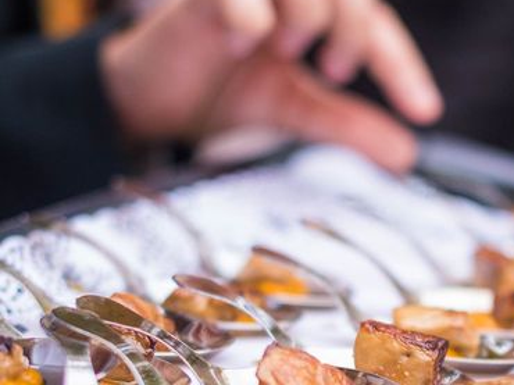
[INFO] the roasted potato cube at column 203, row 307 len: 30 millimeters
